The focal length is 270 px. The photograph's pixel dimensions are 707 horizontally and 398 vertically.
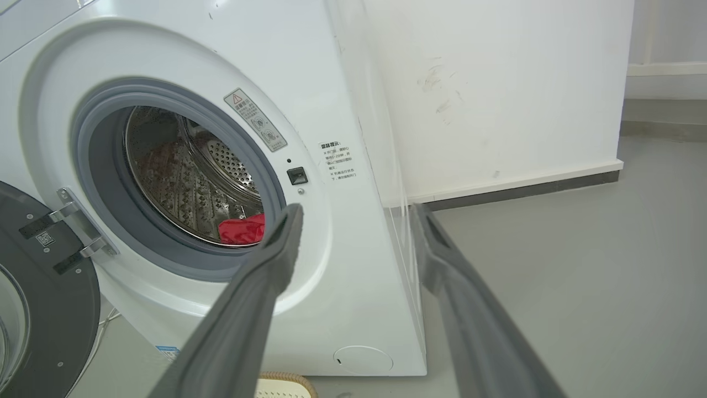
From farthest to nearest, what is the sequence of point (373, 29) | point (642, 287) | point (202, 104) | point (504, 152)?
1. point (504, 152)
2. point (373, 29)
3. point (642, 287)
4. point (202, 104)

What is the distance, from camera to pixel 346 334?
1.591ft

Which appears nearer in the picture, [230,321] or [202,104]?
[230,321]

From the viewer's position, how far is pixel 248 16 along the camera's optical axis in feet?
0.824

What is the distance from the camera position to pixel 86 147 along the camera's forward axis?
379mm

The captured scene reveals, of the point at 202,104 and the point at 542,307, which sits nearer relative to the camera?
the point at 202,104

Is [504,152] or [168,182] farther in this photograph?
[504,152]

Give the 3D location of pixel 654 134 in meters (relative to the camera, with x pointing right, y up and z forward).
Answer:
(1.191, 0.245, 1.005)

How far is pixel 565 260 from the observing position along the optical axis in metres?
0.679

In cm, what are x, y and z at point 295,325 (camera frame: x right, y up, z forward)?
(-10.2, -23.5, 49.1)

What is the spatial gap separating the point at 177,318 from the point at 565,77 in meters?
1.130

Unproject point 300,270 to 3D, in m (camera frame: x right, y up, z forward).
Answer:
(-0.082, -0.119, 0.440)

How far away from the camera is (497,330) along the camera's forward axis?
0.063 m

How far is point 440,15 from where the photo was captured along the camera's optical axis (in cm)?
72.1

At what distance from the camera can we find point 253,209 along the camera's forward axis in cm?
82.6

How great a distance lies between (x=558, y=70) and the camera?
737 millimetres

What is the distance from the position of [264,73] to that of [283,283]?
0.250m

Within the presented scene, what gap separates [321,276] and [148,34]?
14.43 inches

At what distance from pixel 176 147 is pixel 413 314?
2.411ft

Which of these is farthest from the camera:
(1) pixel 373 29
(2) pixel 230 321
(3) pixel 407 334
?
(1) pixel 373 29

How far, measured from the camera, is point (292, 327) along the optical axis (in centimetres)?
49.5

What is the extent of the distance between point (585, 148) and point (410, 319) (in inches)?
32.03

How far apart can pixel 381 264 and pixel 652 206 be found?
2.901ft
